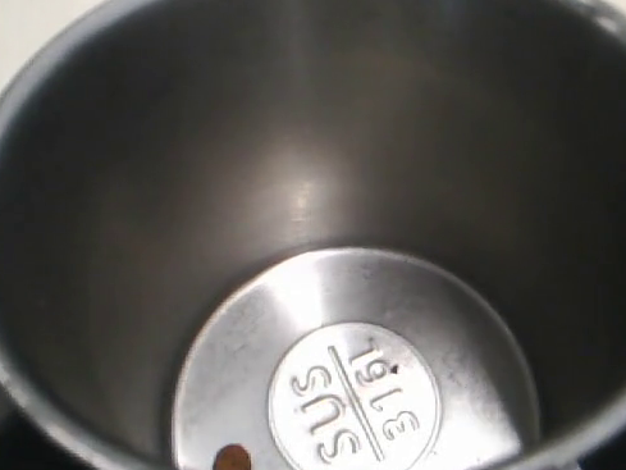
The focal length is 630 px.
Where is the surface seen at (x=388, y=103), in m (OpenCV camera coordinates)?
(0.014, -0.024, 0.112)

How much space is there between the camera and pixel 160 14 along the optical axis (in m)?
0.091

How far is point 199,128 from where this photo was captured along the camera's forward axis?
10.6cm

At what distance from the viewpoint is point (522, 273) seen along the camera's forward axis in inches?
4.55

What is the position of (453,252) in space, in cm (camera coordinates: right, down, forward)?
(2.9, 0.4, 12.9)

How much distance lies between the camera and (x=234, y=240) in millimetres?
126

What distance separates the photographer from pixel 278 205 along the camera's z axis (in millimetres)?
127

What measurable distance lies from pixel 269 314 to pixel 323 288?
0.49 inches

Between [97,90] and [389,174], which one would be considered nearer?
[97,90]

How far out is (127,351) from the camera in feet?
0.338

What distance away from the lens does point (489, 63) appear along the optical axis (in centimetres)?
9.8

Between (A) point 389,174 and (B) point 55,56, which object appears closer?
(B) point 55,56

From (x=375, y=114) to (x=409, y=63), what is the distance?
0.013 meters

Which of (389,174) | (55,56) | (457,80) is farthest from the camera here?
(389,174)

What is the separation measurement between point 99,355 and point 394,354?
42 mm

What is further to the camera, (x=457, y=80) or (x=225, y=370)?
(x=225, y=370)

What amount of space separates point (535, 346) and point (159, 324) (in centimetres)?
6.8

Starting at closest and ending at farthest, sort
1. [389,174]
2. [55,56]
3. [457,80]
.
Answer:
[55,56], [457,80], [389,174]

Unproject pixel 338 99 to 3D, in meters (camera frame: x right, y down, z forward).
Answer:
(0.005, -0.024, 0.112)

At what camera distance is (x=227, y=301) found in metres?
0.129

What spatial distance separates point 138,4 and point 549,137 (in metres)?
0.065

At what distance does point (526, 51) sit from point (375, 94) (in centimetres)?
2.8

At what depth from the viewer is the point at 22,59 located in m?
0.207
